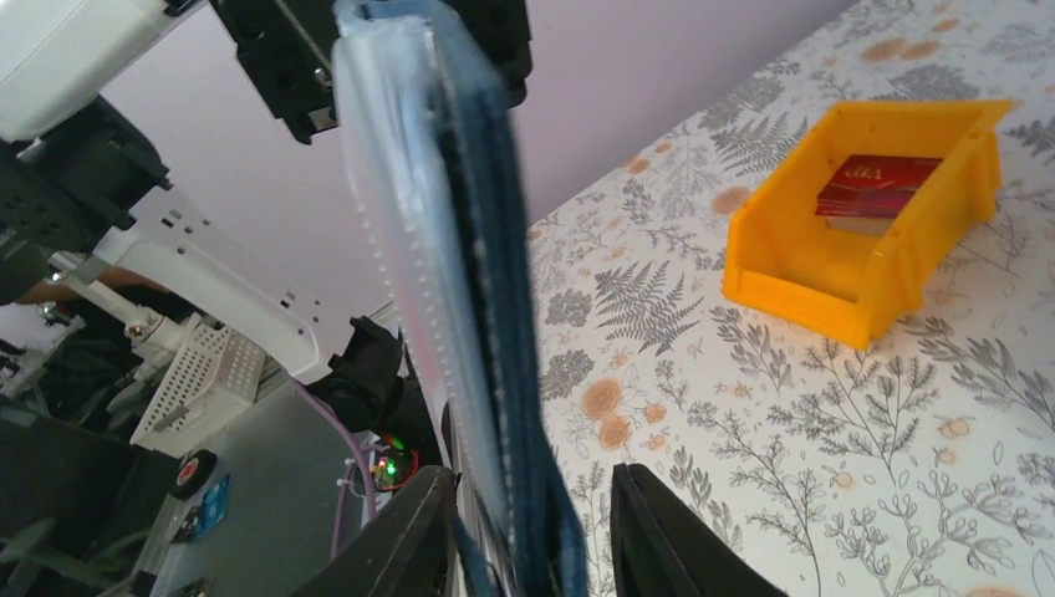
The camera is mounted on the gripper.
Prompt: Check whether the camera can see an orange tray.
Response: Yep.

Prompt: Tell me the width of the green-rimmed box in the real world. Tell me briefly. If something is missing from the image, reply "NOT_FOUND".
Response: NOT_FOUND

